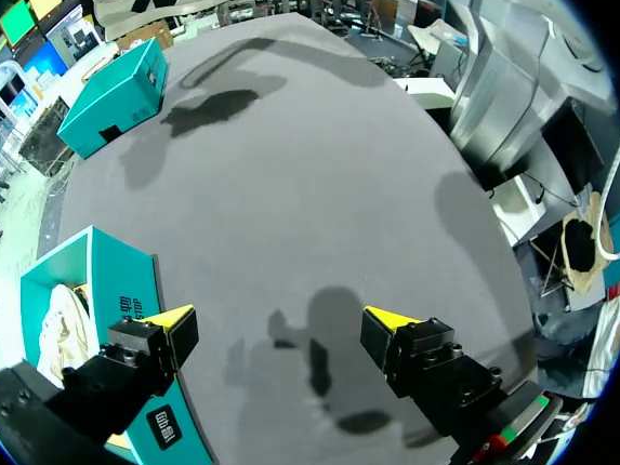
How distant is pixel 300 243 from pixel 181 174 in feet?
0.851

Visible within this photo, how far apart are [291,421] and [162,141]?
579 mm

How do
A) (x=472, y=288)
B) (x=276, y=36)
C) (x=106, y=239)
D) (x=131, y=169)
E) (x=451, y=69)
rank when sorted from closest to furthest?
(x=106, y=239) < (x=472, y=288) < (x=131, y=169) < (x=276, y=36) < (x=451, y=69)

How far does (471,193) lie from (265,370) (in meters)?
0.458

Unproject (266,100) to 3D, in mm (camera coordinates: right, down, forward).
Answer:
(-89, -290, 434)

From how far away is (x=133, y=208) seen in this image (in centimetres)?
34.4

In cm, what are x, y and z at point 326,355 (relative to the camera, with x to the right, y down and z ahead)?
(2.4, 16.1, 27.0)

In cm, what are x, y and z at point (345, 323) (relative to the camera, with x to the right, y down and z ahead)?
(4.9, 12.1, 28.5)

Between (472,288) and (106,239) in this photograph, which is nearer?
(106,239)

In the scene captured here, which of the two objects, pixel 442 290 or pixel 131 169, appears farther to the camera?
pixel 131 169

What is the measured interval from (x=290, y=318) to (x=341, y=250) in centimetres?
11.7

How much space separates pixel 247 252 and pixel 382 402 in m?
0.296

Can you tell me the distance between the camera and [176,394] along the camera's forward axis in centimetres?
22.3

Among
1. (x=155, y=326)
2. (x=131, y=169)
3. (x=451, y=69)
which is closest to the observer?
(x=155, y=326)

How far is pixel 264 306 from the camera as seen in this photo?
292 mm

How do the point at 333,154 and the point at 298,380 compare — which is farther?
the point at 333,154

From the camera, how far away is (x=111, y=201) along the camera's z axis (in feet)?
1.149

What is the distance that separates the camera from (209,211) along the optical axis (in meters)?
0.341

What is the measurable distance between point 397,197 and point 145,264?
0.413 meters

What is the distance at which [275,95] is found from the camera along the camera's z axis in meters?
0.440

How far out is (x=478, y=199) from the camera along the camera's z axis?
0.352 meters

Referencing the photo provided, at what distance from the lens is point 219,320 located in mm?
283

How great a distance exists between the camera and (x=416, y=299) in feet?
0.966
